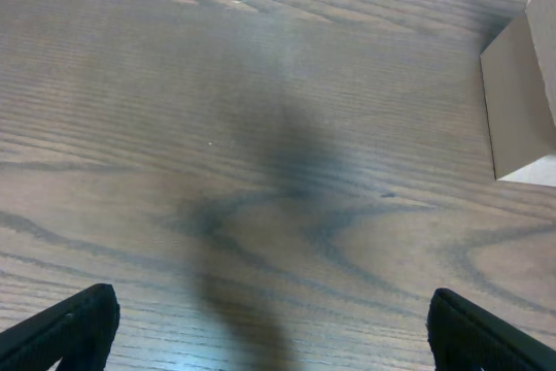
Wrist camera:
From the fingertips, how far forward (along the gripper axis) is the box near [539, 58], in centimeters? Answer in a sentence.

For the fingertips to be even with the box near [539, 58], the arm must advance 19.1 centimeters.

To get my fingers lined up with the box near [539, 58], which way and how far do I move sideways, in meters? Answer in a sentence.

The sideways correction needed to align the end effector with the box near [539, 58] is 0.198 meters right.

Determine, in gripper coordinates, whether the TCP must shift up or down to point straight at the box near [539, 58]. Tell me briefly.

Shift up.

